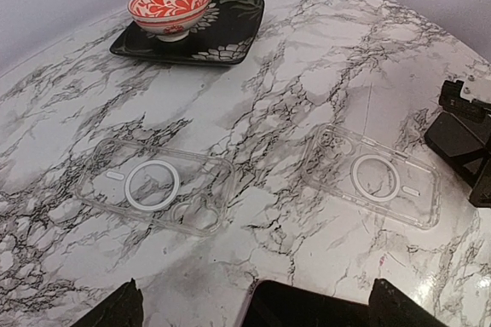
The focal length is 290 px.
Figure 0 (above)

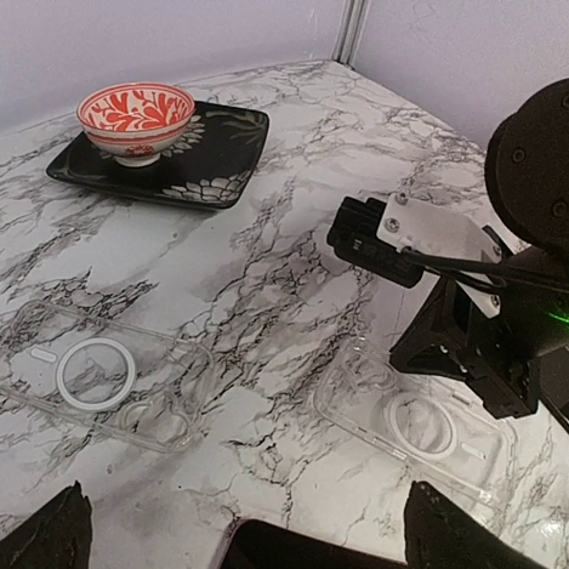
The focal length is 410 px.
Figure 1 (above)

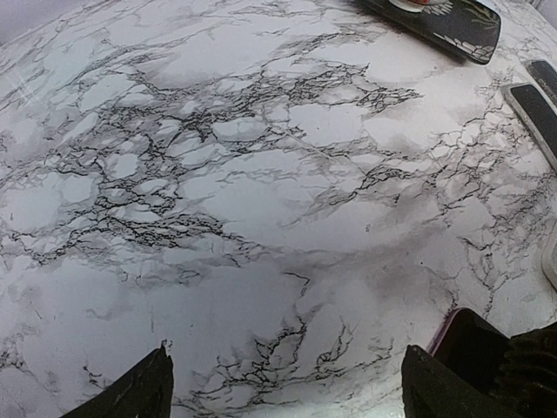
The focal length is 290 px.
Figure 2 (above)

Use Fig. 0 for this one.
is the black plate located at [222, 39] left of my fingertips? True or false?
true
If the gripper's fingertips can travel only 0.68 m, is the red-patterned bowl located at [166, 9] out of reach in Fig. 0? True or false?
false
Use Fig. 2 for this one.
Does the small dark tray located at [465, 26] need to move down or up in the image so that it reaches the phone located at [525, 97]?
down
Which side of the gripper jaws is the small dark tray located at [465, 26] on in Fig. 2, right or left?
right
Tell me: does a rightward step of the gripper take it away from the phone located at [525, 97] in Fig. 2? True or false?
false
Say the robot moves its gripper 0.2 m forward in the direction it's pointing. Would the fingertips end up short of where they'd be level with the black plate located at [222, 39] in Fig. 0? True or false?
true
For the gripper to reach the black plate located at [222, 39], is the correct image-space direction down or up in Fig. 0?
up
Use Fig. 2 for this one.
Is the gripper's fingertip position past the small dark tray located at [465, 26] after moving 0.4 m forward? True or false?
true
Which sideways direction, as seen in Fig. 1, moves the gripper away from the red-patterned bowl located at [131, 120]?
right
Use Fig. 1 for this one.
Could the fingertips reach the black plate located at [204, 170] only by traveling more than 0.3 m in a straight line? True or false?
true
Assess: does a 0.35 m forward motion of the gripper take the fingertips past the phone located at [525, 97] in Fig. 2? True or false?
true
